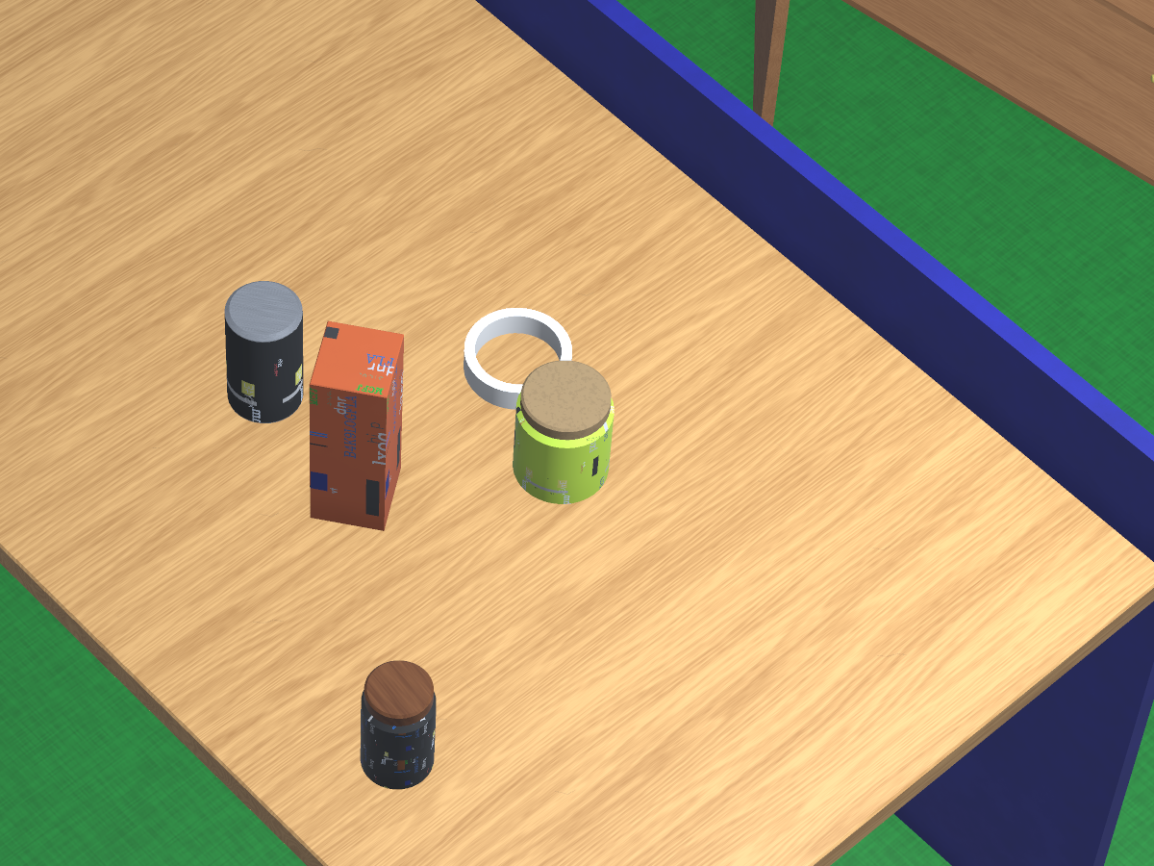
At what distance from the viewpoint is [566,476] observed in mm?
3383

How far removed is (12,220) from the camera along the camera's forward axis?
140.99 inches

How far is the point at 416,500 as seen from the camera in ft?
11.209

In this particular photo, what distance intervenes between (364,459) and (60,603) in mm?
283

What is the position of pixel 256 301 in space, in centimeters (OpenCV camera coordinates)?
(-27.2, -11.1, 338.3)

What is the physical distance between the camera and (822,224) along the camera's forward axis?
3523 millimetres

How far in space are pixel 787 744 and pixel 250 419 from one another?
1.815ft

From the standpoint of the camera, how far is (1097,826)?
146.93 inches

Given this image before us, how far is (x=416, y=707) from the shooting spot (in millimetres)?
3160

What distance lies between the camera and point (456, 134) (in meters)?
3.670

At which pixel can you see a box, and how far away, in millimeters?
(356, 425), 3284 millimeters

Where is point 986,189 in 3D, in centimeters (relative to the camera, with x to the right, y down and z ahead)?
(46.5, -27.7, 453.5)

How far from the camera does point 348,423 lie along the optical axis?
328.4 cm

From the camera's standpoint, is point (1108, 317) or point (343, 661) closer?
point (343, 661)

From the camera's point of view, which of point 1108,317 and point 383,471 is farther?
point 1108,317

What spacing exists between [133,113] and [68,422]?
359 mm

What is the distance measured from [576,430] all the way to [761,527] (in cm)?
19.5

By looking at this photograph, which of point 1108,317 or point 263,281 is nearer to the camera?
point 263,281
